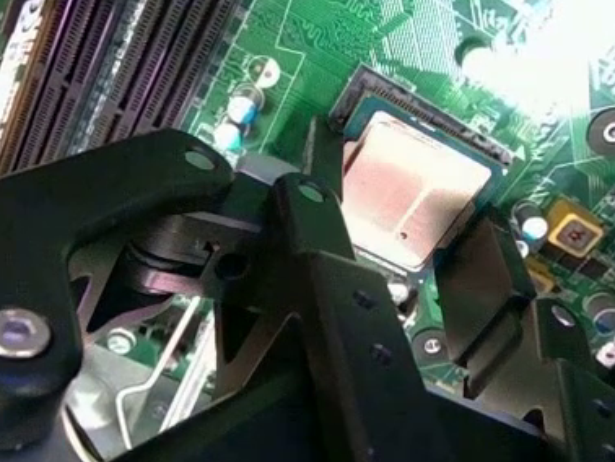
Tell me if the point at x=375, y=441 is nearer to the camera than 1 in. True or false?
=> False
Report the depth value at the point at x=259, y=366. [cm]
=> About 9.3 cm
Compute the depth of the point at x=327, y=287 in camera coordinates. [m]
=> About 0.087 m
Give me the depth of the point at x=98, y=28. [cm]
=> About 13.7 cm
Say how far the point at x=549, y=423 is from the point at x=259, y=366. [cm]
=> About 4.3 cm
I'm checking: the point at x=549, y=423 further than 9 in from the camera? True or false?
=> False
